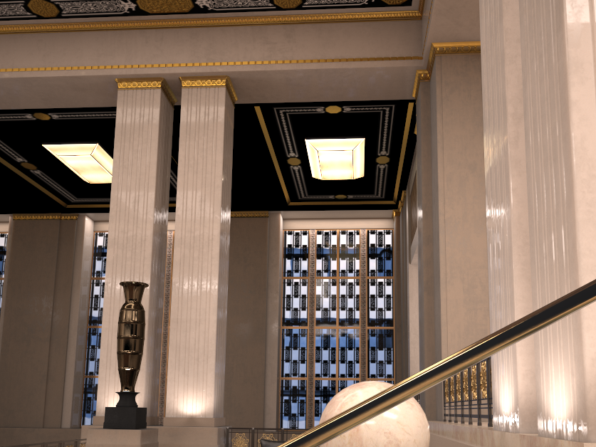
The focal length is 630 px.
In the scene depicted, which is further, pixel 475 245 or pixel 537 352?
pixel 475 245

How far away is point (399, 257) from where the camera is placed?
16.0 metres

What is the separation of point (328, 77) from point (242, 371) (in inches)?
322

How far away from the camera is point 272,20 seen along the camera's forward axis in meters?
10.2

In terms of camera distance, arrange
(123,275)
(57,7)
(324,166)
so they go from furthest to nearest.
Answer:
(324,166) → (57,7) → (123,275)

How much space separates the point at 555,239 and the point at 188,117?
8.03m

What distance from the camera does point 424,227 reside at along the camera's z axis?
363 inches

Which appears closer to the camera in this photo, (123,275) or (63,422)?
(123,275)

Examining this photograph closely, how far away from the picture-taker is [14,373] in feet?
52.6

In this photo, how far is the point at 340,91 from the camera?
417 inches

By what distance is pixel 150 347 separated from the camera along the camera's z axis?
9.28 meters

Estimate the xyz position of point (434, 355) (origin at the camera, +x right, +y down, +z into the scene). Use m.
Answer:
(1.93, 1.86, 8.67)

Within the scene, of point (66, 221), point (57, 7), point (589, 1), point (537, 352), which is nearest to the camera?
point (589, 1)

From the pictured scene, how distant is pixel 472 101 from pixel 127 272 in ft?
18.2

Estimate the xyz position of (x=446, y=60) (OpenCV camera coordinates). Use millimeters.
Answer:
(2089, -2276, 9182)

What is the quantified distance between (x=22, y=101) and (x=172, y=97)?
263 cm

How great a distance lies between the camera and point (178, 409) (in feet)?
28.8

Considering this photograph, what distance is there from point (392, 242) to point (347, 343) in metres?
2.96

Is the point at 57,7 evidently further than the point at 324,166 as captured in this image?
No

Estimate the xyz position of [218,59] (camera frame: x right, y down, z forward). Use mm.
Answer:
(-1217, -2506, 10156)

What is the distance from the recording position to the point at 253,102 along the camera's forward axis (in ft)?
36.1

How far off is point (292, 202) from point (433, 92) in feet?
24.2

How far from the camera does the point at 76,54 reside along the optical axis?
34.2ft
